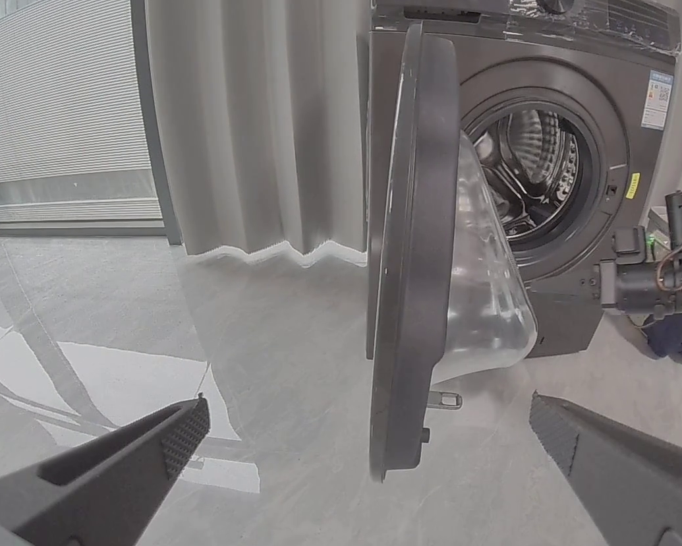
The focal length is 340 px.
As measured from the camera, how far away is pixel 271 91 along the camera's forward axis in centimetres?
99.2

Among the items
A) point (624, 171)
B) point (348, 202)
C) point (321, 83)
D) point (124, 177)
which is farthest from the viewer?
point (124, 177)

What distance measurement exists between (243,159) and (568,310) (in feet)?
3.437

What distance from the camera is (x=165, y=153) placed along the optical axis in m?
1.045

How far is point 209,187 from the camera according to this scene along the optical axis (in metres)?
1.176

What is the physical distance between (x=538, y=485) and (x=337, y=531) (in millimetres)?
380

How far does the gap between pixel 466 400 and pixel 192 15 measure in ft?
4.307

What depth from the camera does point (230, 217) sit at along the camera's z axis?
1.230m

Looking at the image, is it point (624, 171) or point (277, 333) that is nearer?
point (624, 171)

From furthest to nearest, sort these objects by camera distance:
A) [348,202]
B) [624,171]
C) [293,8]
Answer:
[348,202] > [293,8] > [624,171]

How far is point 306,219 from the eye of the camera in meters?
1.206

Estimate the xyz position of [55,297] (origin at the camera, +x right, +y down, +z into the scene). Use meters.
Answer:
(-1.061, 0.117, 1.079)

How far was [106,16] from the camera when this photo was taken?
0.929m

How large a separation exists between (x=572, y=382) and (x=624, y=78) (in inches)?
27.34

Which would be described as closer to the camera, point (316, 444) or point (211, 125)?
point (316, 444)

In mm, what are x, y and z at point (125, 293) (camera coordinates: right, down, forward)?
(-755, 88, 1107)

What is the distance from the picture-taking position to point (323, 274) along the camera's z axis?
1195 millimetres

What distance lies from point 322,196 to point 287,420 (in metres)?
0.755

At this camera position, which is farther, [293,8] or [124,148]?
[124,148]

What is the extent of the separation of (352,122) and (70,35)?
1.232 m

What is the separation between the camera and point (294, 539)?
0.511 metres

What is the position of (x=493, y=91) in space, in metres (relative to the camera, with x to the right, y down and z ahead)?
(0.252, -0.296, 0.485)

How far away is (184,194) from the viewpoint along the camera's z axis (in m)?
1.142
